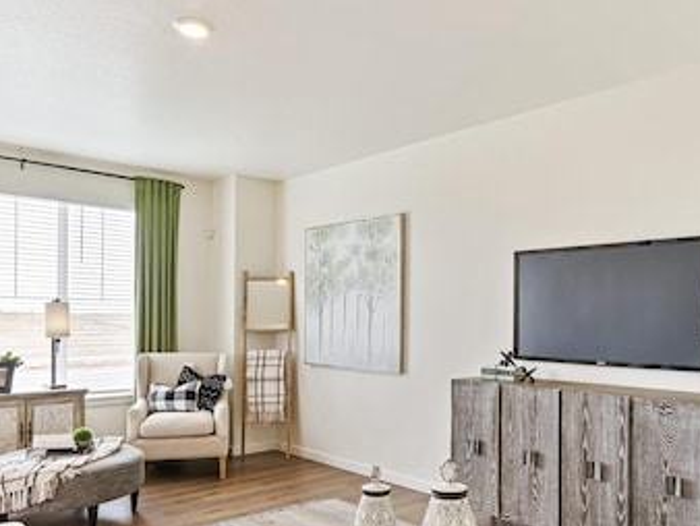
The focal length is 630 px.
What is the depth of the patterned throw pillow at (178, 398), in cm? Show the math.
Endpoints: (152, 397), (198, 396)
Actual span ≈ 38.0 cm
Apparent span = √((198 − 152)² + (397 − 396)²) = 46 px
Distance from the camera = focal length × actual span / apparent span = 630 × 38.0 / 46 = 520.4 cm
